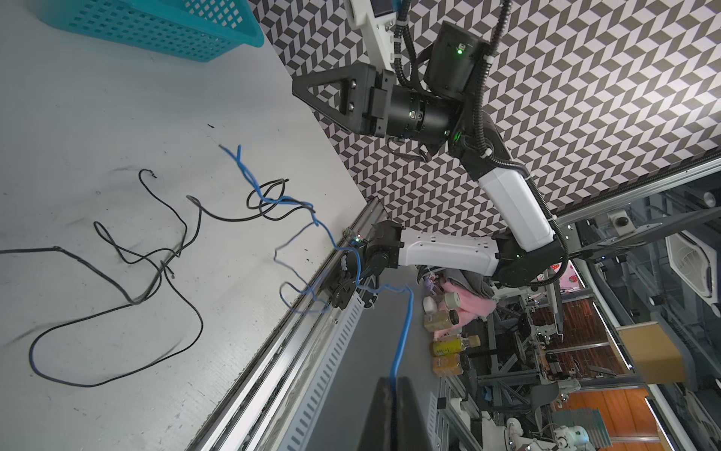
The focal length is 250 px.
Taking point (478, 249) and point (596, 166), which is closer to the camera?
point (478, 249)

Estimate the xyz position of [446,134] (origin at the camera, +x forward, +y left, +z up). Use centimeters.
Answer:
(33.8, -8.1, 13.8)

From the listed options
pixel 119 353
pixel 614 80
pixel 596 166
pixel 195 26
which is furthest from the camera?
pixel 596 166

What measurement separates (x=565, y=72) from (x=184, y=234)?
78.0 centimetres

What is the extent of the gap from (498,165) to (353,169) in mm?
519

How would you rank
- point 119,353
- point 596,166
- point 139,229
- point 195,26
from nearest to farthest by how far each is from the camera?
1. point 119,353
2. point 139,229
3. point 195,26
4. point 596,166

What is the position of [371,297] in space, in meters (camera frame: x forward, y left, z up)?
(0.583, 0.034, -0.116)

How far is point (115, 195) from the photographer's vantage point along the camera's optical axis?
29.8 cm

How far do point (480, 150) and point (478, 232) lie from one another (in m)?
0.50

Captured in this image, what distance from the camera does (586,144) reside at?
2.001 ft

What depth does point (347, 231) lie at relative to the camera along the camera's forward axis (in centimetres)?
60.6

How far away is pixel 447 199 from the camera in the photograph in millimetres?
767

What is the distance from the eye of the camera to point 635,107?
55.2 centimetres

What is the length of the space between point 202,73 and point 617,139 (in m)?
0.89

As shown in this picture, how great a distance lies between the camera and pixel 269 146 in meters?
0.55

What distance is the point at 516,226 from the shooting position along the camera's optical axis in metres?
0.40

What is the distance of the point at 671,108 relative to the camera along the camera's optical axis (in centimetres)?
53.9

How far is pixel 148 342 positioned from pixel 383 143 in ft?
2.09

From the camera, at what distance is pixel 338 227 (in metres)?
0.62

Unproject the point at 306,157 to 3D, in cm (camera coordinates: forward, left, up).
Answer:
(64.1, 20.3, 20.7)

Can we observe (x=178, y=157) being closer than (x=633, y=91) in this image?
Yes

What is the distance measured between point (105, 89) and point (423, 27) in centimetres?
58.1

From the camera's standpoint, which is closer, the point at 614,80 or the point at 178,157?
the point at 178,157
